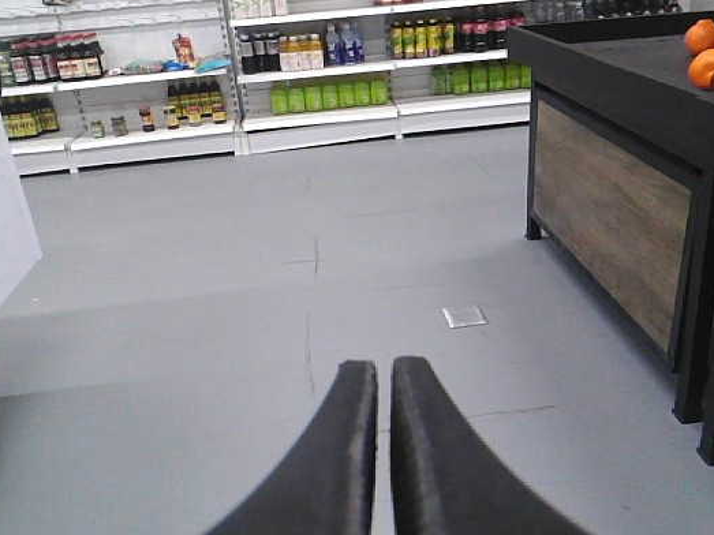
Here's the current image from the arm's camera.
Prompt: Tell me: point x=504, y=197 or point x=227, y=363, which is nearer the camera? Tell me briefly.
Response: Measured from the camera, the closer of point x=504, y=197 and point x=227, y=363 is point x=227, y=363.

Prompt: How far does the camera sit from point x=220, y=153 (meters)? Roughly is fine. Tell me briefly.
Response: The z-distance from the camera to point x=220, y=153 is 4.0 metres.

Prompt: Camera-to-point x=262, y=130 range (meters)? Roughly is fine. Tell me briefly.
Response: The depth of point x=262, y=130 is 3.9 metres.

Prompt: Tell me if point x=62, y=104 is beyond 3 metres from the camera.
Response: yes

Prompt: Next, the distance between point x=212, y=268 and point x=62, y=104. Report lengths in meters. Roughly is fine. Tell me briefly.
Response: In the real scene, point x=212, y=268 and point x=62, y=104 are separated by 2.2 metres, point to point.

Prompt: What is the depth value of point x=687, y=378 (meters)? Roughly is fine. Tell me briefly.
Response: Point x=687, y=378 is at a depth of 1.5 metres.

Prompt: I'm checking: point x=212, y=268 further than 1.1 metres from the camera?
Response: yes

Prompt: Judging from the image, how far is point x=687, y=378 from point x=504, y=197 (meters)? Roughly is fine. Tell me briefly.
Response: Taking depth into account, point x=687, y=378 and point x=504, y=197 are 1.6 metres apart.

